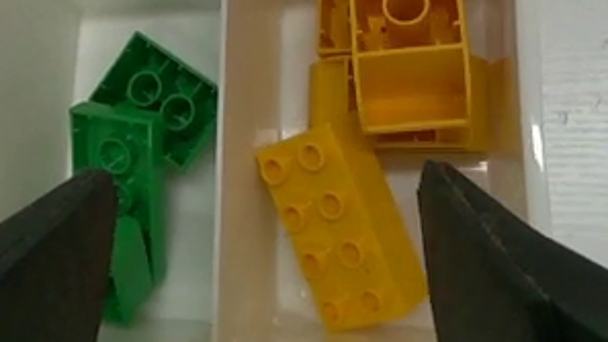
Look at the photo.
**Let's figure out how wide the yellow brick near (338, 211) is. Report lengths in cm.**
Close to 3.4 centimeters.

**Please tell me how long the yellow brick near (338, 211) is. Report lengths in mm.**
61 millimeters or so.

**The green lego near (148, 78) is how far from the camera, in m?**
That's 0.292 meters.

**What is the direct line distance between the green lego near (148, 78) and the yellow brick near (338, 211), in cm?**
Looks like 9.0 centimeters.

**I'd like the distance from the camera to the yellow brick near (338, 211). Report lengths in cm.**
Looks like 24.6 centimeters.

